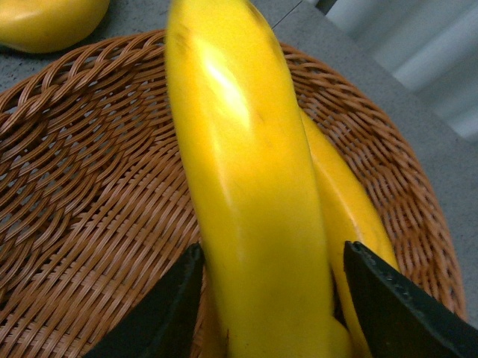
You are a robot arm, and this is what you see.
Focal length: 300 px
The distance from the banana located at (239, 187) to the point at (403, 177) is 168 millimetres.
The distance of the point at (263, 138) from the point at (164, 345) is about 59 millimetres.
The distance between the lens and the banana located at (239, 187) is 83 millimetres.
Seen from the camera, the point at (403, 177) lies at a depth of 206 millimetres.
The point at (306, 31) is at a depth of 345 millimetres.
The camera sees the point at (263, 138) at a depth of 86 millimetres.
The range from the camera to the point at (385, 307) is 78 millimetres.
Comparing how far the point at (164, 345) and the point at (74, 236) are from the camera, the nearer is the point at (164, 345).
